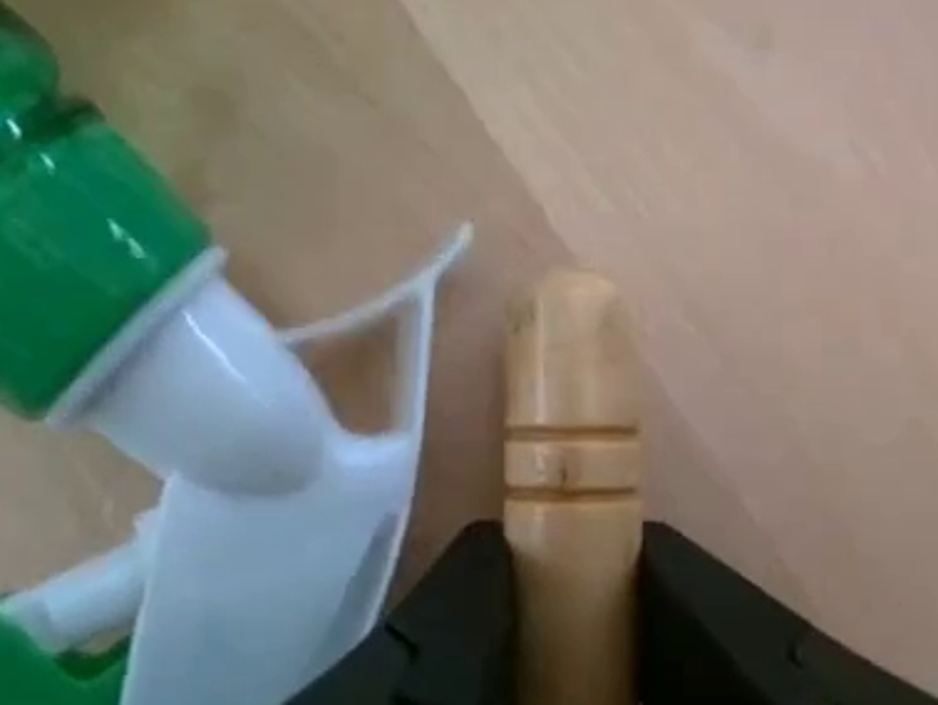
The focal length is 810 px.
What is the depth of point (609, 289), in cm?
9.7
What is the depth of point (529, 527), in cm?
9.3
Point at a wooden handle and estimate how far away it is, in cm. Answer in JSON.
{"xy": [571, 453], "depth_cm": 9.3}
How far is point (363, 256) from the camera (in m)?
0.109
